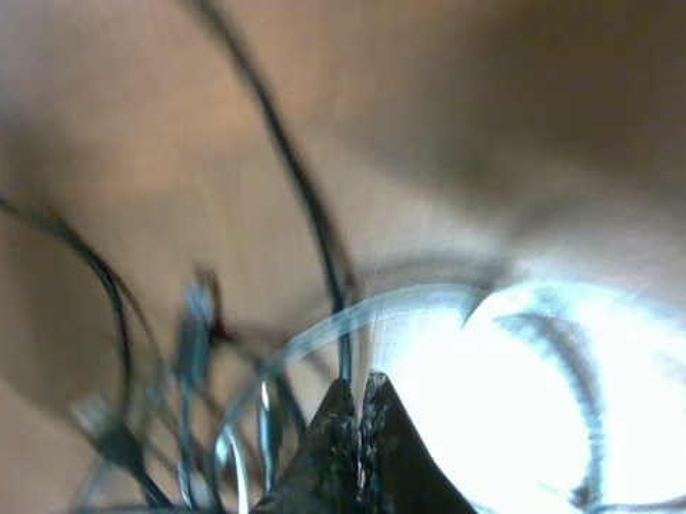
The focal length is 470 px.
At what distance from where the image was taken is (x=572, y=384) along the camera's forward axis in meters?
0.14

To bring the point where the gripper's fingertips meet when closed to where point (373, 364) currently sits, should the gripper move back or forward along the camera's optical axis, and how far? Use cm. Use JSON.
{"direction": "forward", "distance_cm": 7.5}

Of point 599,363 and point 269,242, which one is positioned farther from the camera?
point 269,242

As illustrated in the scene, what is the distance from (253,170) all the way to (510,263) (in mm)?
98

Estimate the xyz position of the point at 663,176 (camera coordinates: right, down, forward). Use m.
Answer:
(0.087, -0.022, 0.123)

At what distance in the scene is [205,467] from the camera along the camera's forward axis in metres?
0.22

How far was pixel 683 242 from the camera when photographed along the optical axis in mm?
124

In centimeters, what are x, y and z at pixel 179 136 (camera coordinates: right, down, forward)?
(-6.6, -4.8, 18.6)

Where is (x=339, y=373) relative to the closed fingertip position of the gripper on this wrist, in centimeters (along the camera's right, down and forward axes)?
(-0.2, 1.0, 8.1)

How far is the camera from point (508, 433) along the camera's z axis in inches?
6.05

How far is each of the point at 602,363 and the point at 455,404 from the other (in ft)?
0.16

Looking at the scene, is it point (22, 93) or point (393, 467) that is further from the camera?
point (22, 93)

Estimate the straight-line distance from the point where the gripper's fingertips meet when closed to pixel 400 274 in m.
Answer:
0.07

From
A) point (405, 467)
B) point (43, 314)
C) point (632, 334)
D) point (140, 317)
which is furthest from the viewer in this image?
point (43, 314)

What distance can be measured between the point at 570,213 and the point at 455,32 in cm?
6.4

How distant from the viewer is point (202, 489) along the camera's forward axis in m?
0.22

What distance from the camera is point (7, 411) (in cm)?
27.5

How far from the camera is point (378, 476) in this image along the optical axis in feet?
0.21

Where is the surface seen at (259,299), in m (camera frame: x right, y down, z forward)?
(-0.033, 0.017, 0.185)

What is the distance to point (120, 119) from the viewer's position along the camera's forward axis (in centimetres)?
19.7

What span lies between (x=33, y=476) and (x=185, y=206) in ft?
0.70

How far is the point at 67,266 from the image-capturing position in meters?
0.23

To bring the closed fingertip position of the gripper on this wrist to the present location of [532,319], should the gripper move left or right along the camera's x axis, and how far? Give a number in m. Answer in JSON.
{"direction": "right", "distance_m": 0.058}

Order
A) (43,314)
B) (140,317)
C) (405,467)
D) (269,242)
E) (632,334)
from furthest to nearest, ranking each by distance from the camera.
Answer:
(43,314) → (140,317) → (269,242) → (632,334) → (405,467)

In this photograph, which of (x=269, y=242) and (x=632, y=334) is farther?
(x=269, y=242)

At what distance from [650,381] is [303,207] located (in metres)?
0.12

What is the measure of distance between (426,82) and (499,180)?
3.8 centimetres
